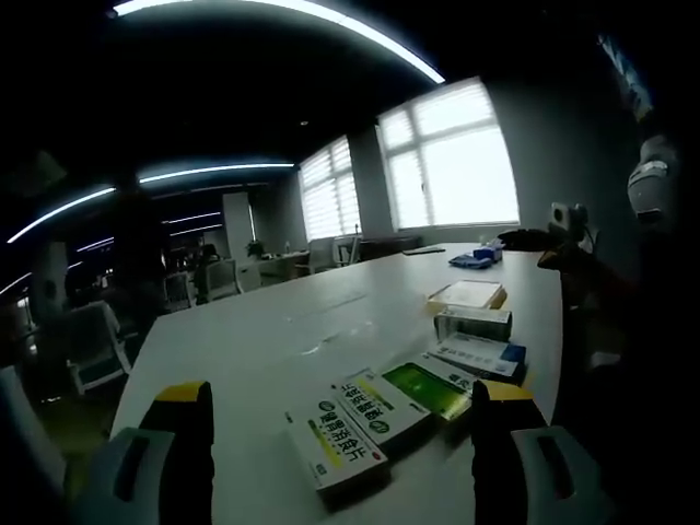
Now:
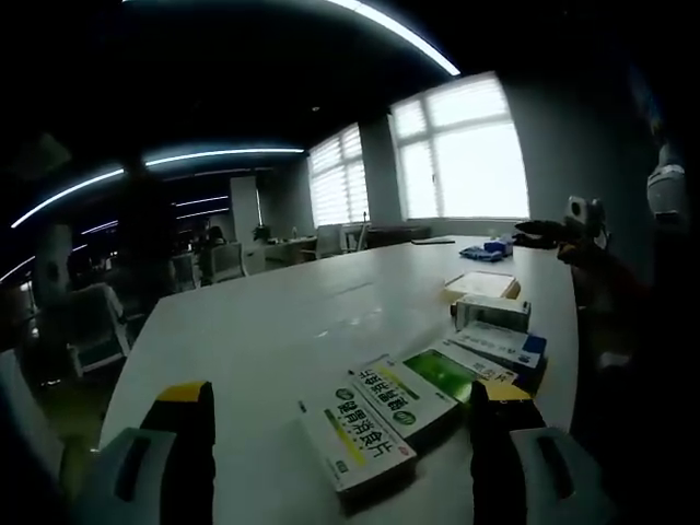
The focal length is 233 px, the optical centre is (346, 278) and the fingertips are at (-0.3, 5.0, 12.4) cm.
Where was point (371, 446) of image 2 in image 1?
[347, 451]
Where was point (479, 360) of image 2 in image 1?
[455, 371]
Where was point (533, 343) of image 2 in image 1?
[512, 352]
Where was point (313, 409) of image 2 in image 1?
[298, 420]
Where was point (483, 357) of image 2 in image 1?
[460, 368]
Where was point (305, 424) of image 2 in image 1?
[292, 435]
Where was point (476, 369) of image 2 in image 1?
[451, 380]
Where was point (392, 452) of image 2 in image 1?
[365, 457]
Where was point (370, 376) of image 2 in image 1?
[350, 389]
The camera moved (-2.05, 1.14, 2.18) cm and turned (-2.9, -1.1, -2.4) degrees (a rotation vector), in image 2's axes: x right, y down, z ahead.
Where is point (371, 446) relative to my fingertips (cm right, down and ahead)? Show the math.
Same point in image 1: (347, 451)
Lens distortion: too large to triangulate
Depth: about 14.0 cm
Right of the camera: about 1.9 cm
Down from the camera: about 12.5 cm
From the fingertips = (right, down, depth) - fingertips = (1.9, 12.5, 14.0) - (-0.3, 5.0, 12.4) = (2.2, 7.5, 1.6) cm
Would closing now pinch that exact spot? no
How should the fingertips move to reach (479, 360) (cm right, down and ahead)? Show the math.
Same point in image 1: (455, 371)
Lens distortion: too large to triangulate
Depth: about 22.1 cm
Right of the camera: about 15.2 cm
Down from the camera: about 9.3 cm
From the fingertips = (right, down, depth) - fingertips = (15.2, 9.3, 22.1) - (-0.3, 5.0, 12.4) = (15.5, 4.3, 9.7) cm
Would closing now pinch that exact spot? no
